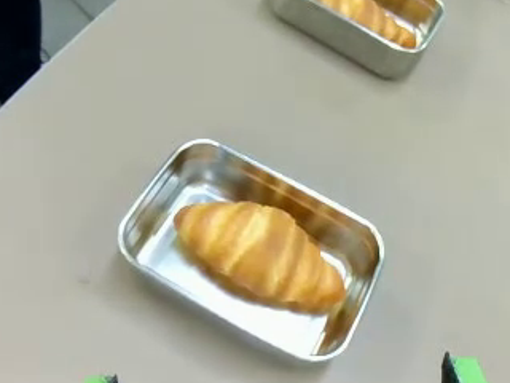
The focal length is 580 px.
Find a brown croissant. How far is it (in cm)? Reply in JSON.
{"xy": [356, 7], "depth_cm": 61.3}
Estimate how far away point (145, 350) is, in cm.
42.3
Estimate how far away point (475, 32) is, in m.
0.71
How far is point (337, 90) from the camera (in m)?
0.60
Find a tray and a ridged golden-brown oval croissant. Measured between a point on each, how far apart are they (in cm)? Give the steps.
Tray: pixel (203, 171), depth: about 48.4 cm
Ridged golden-brown oval croissant: pixel (254, 246), depth: about 43.6 cm
Difference across the image: about 7.4 cm
Depth difference = 48.4 - 43.6 = 4.8 cm
Total distance = sqrt(difference across the image^2 + depth difference^2) = sqrt(7.4^2 + 4.8^2) = 8.8 cm
